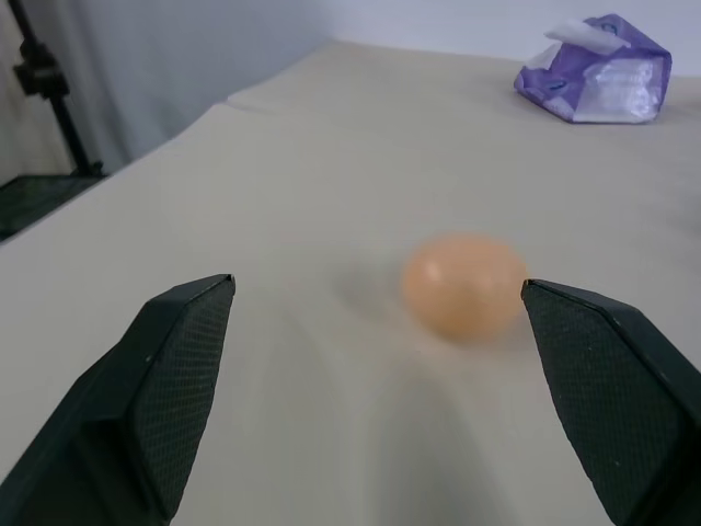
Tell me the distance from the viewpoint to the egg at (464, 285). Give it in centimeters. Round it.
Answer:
Approximately 16 centimeters.
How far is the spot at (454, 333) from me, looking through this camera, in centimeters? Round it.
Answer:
Approximately 17 centimeters.
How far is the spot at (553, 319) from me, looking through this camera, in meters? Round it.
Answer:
Approximately 0.09 meters.
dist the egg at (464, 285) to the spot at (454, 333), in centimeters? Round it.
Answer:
Approximately 2 centimeters.
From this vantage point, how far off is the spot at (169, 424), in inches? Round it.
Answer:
Approximately 3 inches.
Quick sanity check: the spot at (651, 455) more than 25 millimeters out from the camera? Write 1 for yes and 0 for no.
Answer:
1
